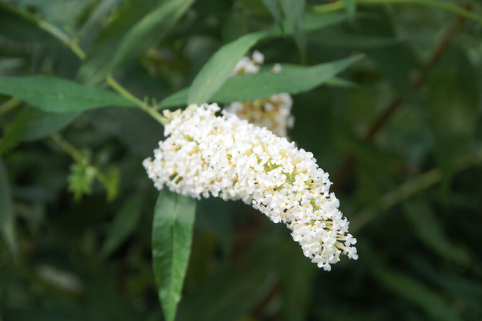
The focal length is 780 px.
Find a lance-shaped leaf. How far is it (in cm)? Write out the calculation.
Location: (272, 82)
Opposite edges: (159, 105), (360, 57)
Apparent size = √((360 − 159)² + (105 − 57)²) = 207 px
Real size ≈ 11.3 cm
Depth = focal length × real size ÷ apparent size = 780 × 11.3 ÷ 207 = 42.6 cm
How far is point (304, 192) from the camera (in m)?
0.378
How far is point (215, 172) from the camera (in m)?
0.393
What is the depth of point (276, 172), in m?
0.380
